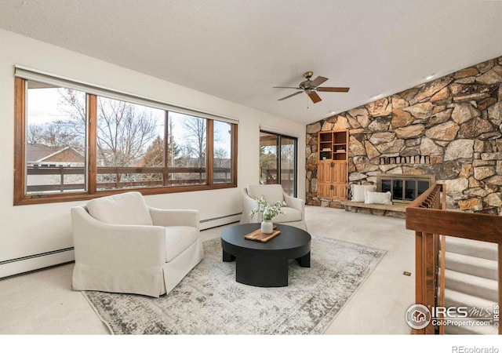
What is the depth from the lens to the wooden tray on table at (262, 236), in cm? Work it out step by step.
Opposite edges: (244, 236), (278, 235)
Actual size across the line of sight ≈ 37.0 cm
Size in pixels = sqrt((278 - 244)^2 + (236 - 235)^2) = 34 px
Focal length ≈ 230 px
Distance from the camera = focal length * actual size / size in pixels = 230 * 37.0 / 34 = 250.3 cm
